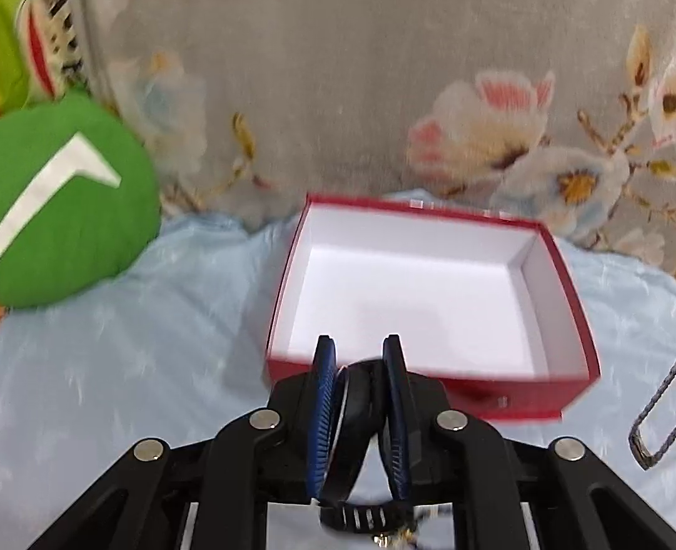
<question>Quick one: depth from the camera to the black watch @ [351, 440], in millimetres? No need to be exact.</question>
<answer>90 millimetres</answer>
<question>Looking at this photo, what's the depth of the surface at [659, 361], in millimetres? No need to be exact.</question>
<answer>422 millimetres</answer>
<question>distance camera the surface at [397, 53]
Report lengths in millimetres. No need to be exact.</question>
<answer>375 millimetres</answer>
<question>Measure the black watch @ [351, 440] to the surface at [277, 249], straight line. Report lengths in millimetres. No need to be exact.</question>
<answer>448 millimetres</answer>
